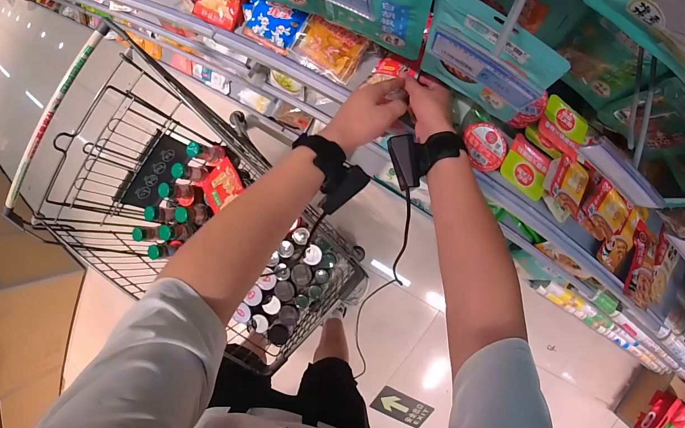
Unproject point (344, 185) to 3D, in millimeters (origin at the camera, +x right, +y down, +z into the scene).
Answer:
(2, -34, 412)

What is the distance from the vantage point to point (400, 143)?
42.2cm

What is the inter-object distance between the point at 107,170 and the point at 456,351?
80.3cm

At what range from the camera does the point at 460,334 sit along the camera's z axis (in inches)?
12.95

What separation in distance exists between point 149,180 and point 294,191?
0.663m

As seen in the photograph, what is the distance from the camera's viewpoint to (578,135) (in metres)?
0.463

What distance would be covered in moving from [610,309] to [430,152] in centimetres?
114.8

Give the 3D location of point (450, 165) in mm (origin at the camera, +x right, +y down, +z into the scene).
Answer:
(129, -58, 396)

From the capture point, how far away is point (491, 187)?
1.764 feet

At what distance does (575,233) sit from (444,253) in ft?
1.133

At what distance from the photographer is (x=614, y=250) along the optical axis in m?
0.519

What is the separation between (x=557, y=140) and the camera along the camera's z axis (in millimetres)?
452

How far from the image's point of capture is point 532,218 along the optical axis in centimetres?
55.2

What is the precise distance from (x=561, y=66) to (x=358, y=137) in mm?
235

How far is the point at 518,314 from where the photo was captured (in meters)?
0.314

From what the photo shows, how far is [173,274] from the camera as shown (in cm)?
28.6

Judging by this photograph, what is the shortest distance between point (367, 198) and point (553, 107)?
1008 millimetres

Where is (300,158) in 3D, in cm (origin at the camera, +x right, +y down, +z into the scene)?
(-4.4, -5.8, 35.5)
